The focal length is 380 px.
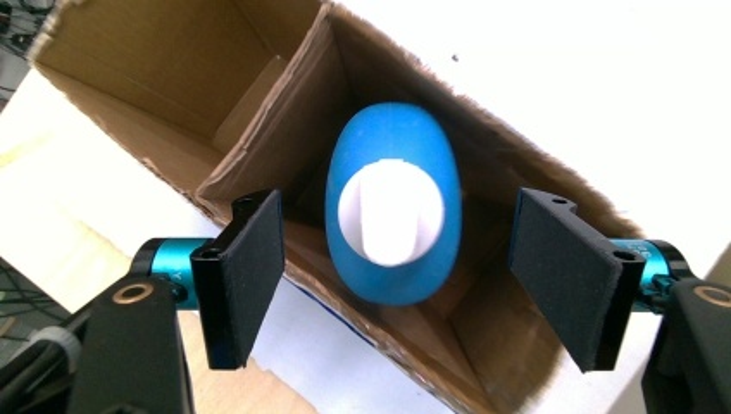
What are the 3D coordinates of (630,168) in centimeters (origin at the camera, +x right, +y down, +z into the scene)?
(21.3, -3.1, 29.9)

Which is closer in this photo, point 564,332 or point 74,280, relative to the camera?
point 564,332

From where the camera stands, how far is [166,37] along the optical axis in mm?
209

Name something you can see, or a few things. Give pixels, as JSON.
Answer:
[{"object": "blue bottle", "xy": [392, 214]}]

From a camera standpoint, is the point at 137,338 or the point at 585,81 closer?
the point at 137,338

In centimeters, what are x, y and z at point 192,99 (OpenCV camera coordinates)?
(-12.0, -7.5, 25.8)

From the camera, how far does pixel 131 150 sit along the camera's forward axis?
15.5cm

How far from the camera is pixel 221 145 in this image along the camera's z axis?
304 mm

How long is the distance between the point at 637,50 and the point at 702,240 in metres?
0.161

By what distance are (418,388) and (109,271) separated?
285 mm

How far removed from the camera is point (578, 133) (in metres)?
0.303

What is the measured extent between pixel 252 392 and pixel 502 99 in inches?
12.65

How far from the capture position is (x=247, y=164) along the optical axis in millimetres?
164

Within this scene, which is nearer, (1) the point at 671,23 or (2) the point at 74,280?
(1) the point at 671,23

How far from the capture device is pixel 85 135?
0.337 metres

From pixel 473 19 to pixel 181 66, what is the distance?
232 mm

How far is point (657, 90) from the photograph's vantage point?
0.985 feet

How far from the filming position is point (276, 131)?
171mm
